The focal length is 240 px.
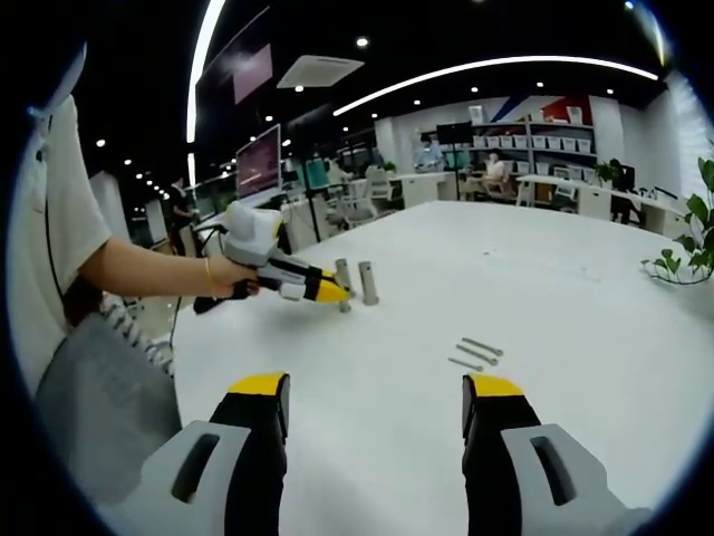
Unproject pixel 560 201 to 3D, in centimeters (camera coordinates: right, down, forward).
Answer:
(353.2, -131.4, 313.3)

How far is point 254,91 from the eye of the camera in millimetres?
478

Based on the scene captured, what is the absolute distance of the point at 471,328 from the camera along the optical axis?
0.875ft

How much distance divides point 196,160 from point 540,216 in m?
5.98

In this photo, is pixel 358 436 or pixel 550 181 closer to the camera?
pixel 358 436

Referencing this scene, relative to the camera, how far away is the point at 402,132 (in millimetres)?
5673

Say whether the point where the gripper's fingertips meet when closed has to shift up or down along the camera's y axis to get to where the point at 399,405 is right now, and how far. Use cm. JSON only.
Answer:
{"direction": "down", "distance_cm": 5.9}

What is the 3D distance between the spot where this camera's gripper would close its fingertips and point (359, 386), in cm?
10.9

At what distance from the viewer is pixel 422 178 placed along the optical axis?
3425 millimetres

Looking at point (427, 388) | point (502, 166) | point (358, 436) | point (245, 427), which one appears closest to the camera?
point (245, 427)

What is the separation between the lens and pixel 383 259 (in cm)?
51.8

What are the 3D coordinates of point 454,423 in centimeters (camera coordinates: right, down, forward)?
(7.2, 12.7, 16.0)

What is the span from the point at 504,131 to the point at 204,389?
578.6cm

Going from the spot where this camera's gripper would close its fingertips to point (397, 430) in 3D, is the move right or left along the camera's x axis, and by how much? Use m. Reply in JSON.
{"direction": "right", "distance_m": 0.021}

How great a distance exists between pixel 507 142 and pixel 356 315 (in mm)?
5421

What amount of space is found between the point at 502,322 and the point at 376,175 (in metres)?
3.81

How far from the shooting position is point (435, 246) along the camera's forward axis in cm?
54.3

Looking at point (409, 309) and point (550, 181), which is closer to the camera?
point (409, 309)

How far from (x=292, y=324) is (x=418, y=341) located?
0.620ft

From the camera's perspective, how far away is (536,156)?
11.465 ft

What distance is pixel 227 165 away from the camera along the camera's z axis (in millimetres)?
4337

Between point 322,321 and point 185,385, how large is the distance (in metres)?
0.23

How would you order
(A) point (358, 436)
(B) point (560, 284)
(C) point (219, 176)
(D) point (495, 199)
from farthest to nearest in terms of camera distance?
(C) point (219, 176) → (D) point (495, 199) → (B) point (560, 284) → (A) point (358, 436)

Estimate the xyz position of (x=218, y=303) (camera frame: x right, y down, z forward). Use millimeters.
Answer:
(-329, 66, 442)

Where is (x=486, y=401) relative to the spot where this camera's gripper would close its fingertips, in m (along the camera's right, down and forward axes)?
(0.061, 0.009, -0.021)

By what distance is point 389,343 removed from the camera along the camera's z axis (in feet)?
0.90

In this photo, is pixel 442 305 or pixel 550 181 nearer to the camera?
pixel 442 305
